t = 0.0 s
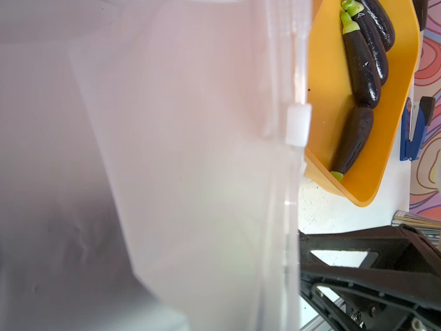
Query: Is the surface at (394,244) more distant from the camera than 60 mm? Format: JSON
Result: {"estimate": true}
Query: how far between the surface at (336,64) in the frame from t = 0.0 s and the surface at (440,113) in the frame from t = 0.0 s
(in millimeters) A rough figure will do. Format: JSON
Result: {"estimate_mm": 447}
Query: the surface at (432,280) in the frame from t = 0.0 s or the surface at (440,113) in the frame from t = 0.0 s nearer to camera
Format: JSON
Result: {"estimate": "surface at (432,280) in the frame from t = 0.0 s"}
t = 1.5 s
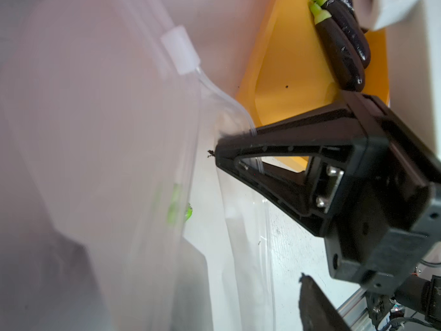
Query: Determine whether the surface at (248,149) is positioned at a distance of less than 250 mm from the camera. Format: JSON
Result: {"estimate": true}
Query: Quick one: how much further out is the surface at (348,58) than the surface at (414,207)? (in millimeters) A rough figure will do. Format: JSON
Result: {"estimate_mm": 259}
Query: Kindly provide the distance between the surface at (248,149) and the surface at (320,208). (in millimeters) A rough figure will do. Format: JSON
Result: {"estimate_mm": 54}
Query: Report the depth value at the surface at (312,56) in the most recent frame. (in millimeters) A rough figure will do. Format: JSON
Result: {"estimate_mm": 351}
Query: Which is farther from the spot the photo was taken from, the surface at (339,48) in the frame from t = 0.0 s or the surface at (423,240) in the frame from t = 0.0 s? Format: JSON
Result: {"estimate": "surface at (339,48) in the frame from t = 0.0 s"}
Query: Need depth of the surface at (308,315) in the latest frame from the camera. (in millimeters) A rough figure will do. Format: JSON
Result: {"estimate_mm": 79}
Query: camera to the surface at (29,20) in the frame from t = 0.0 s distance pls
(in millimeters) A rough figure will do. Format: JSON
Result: {"estimate_mm": 169}
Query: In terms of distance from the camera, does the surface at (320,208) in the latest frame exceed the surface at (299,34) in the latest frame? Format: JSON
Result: {"estimate": false}
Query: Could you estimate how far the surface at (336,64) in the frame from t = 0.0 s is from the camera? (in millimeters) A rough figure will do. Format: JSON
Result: {"estimate_mm": 351}
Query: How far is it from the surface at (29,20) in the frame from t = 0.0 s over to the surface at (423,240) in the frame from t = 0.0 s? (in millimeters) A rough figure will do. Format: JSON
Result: {"estimate_mm": 312}
